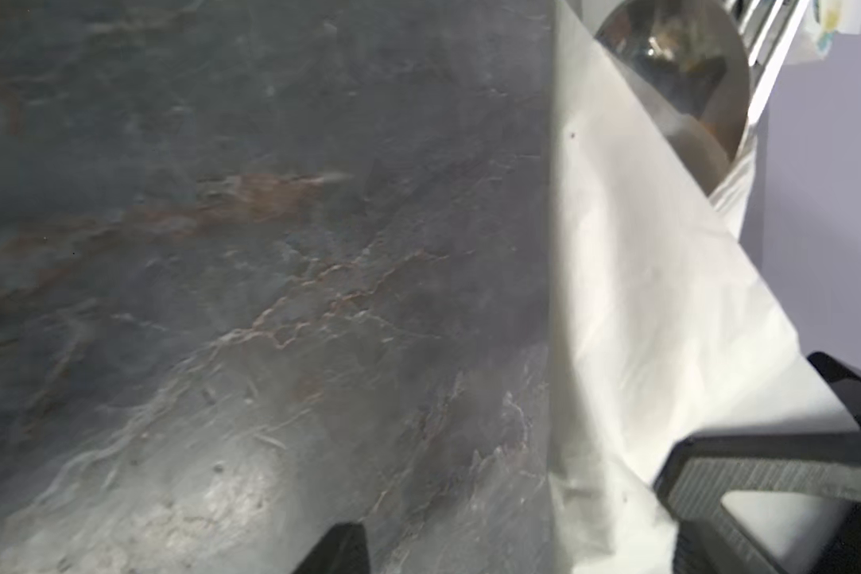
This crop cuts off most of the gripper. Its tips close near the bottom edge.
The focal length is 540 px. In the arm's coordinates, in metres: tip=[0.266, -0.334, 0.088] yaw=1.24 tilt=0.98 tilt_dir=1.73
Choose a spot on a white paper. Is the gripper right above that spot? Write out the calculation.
White paper: at (673, 343)
Going straight down, the gripper lands at: (278, 450)
Gap right in the image ≈ 0.041 m
Gap up in the image ≈ 0.030 m
Image right, in the arm's axes = (cos(yaw), sin(yaw)) = (cos(1.24), sin(1.24)) = (0.325, 0.946)
Image up, in the arm's axes = (-sin(yaw), cos(yaw)) = (-0.946, 0.325)
Move = gap right × image right + gap up × image up = 0.041 × (0.325, 0.946) + 0.030 × (-0.946, 0.325) = (-0.015, 0.049) m
Goal = tip + move = (0.266, -0.334) + (-0.015, 0.049) = (0.251, -0.285) m
Length of the move = √((-0.015)² + 0.049²) = 0.051 m
Lined up (within 0.02 m)? 0.051 ≥ 0.02, so no
